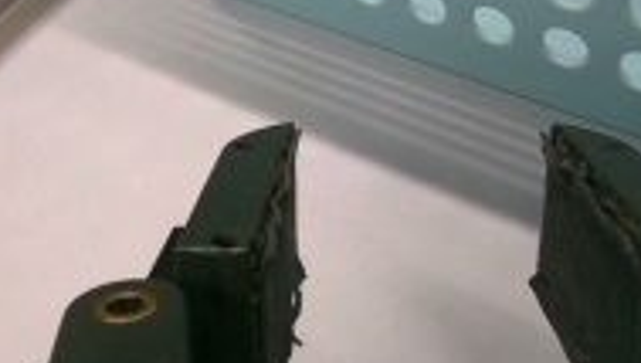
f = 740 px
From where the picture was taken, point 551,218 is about 9 cm away.
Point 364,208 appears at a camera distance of 15 cm.
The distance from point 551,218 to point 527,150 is 6 cm.
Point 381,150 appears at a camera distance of 16 cm.
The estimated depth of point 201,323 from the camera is 7 cm.
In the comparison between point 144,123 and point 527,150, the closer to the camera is point 527,150.
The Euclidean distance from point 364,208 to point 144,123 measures 6 cm.
